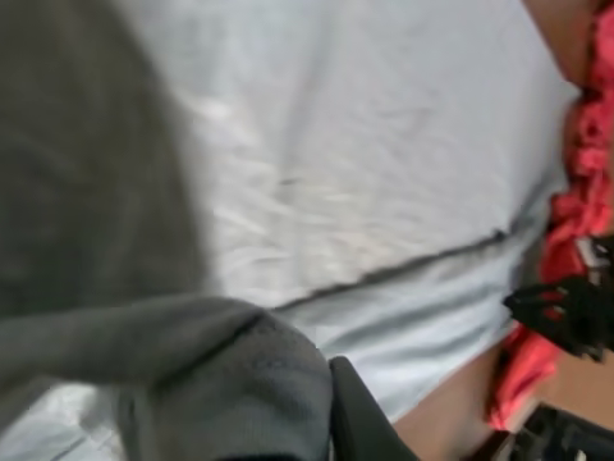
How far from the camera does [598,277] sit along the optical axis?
0.404 meters

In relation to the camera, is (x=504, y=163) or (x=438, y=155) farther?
(x=504, y=163)

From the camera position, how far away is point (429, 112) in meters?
0.261

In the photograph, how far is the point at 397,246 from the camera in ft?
0.870

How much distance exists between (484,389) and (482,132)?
32.3 cm

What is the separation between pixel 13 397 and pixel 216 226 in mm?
81

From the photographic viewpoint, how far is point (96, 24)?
0.379 feet

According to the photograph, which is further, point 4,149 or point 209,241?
point 209,241

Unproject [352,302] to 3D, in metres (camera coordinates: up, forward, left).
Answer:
(-0.042, 0.239, -0.026)

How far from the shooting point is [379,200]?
0.240 meters

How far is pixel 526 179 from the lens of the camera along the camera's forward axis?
449mm

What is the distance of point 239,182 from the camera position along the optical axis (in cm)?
16.4

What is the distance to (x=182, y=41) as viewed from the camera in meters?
0.134

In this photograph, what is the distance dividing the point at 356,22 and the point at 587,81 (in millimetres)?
529

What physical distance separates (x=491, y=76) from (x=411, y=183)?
5.25 inches

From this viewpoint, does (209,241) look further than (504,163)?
No

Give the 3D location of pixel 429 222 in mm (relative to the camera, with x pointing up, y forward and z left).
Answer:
(6, 289, -86)

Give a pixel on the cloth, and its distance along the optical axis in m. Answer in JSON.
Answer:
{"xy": [353, 153], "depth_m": 0.213}
